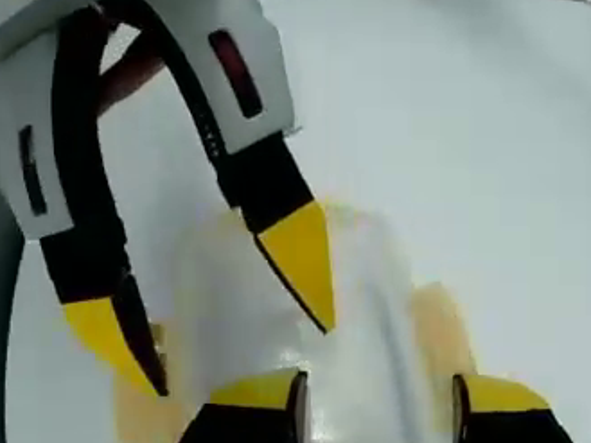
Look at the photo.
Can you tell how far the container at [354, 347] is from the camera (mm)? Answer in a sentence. In this image, the depth of the container at [354, 347] is roughly 221mm.
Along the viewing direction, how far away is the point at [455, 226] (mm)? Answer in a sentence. The point at [455, 226] has a depth from the camera of 266mm.
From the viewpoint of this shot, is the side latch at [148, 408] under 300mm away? yes
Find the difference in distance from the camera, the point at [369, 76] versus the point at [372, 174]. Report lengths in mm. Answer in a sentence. The depth gap between the point at [372, 174] and the farther point at [369, 76] is 82mm.
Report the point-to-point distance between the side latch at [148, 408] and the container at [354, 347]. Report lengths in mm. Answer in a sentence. In the real scene, the side latch at [148, 408] and the container at [354, 347] are separated by 136mm, point to point.
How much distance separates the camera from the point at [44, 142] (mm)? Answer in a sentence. The z-distance from the camera to the point at [44, 142] is 94mm.
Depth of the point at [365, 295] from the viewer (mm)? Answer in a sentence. Seen from the camera, the point at [365, 295] lies at a depth of 240mm.
